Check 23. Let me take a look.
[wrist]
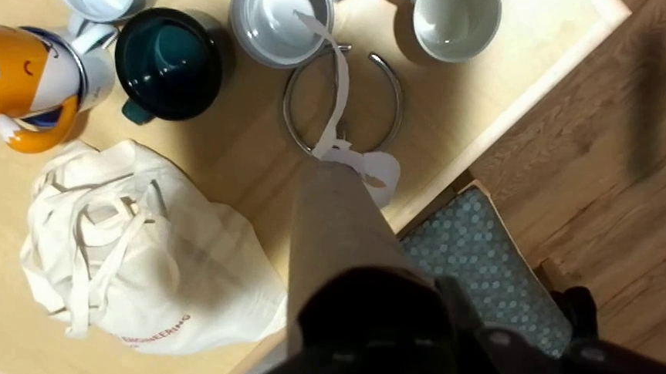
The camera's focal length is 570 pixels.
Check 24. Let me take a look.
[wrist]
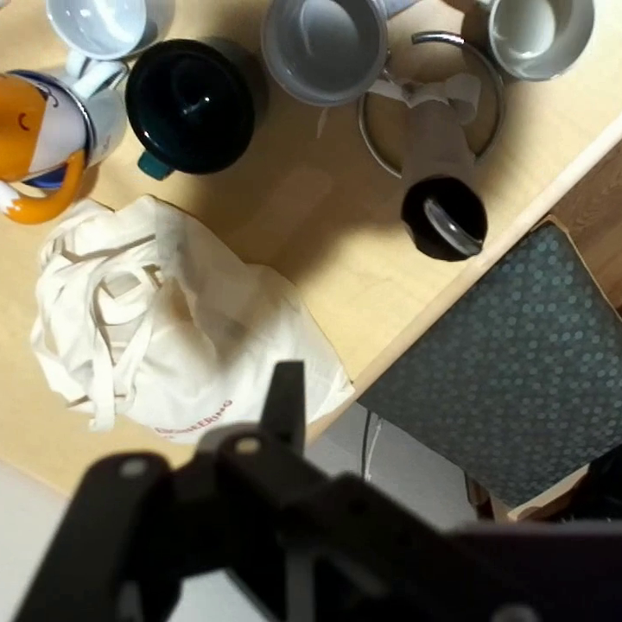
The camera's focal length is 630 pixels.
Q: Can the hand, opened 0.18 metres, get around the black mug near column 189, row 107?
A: yes
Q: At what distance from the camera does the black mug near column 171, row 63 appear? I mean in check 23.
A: 0.615 metres
